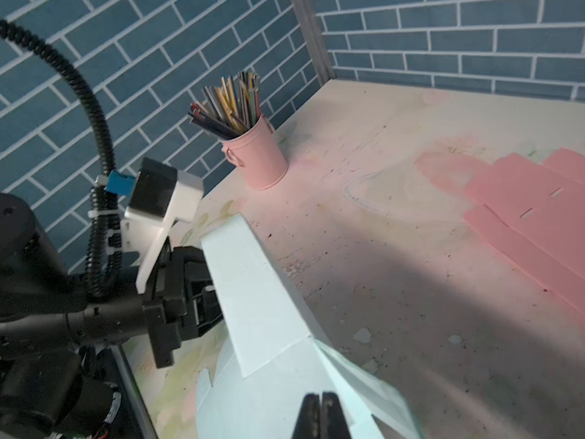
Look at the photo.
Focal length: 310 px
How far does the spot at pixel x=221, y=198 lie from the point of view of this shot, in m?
0.678
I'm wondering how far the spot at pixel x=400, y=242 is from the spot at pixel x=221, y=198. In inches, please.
15.8
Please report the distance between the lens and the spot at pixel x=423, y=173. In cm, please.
48.2
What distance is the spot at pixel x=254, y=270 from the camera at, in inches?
8.1
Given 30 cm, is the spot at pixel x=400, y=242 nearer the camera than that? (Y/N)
N
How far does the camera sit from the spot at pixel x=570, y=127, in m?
0.418
